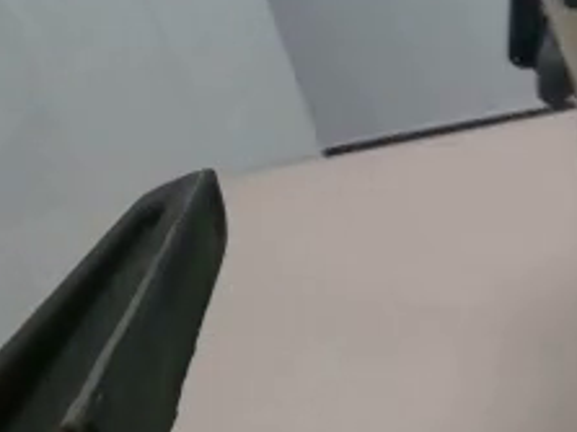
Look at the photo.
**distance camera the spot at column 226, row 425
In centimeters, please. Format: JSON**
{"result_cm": 67.5}

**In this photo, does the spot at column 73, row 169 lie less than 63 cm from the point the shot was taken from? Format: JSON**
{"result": false}

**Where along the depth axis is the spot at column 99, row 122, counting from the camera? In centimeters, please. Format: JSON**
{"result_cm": 103.2}

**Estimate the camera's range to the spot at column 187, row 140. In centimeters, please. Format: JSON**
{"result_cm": 122.6}

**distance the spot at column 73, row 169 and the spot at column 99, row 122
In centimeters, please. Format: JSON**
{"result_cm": 8.7}

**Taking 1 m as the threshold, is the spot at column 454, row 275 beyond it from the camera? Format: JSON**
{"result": false}

